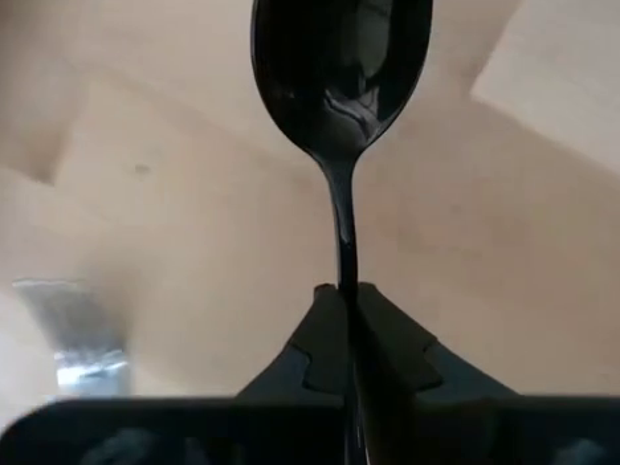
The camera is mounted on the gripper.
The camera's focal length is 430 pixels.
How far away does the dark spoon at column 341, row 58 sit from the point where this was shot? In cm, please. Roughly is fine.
9
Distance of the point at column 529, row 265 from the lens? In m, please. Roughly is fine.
0.14
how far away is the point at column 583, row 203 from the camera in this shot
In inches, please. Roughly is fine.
5
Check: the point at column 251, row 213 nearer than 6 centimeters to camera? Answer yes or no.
No
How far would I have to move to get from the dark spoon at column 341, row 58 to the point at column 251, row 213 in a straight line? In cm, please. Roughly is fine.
7
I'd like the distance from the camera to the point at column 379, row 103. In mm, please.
94
